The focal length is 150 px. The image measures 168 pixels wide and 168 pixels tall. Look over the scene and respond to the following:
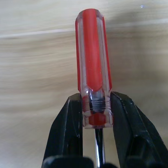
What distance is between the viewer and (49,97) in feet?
0.446

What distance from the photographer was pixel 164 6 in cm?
13.5

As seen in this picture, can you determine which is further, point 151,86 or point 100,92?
point 151,86

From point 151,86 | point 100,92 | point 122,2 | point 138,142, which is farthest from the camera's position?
point 122,2

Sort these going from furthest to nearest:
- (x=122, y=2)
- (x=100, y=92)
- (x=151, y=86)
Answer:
(x=122, y=2)
(x=151, y=86)
(x=100, y=92)

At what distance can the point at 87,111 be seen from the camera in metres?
0.093

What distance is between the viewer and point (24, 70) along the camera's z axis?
151mm

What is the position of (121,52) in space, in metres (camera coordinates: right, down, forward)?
(0.034, -0.029, 0.133)

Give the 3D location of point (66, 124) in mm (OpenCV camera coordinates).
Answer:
(-8, 19, 69)

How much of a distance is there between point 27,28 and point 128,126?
0.505 ft

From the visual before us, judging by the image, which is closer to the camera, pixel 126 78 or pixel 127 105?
pixel 127 105

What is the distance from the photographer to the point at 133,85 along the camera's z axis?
123 millimetres

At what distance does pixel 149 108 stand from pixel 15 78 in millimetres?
130

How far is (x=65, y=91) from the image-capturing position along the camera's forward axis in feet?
0.437

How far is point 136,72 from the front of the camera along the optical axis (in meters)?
0.125

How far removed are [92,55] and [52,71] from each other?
0.058 meters

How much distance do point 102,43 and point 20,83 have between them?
0.093m

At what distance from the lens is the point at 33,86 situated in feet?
0.470

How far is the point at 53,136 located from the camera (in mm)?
65

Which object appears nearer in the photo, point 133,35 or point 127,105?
point 127,105

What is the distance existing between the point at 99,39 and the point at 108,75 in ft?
0.087

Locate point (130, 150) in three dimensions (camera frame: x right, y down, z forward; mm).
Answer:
(21, 30, 66)
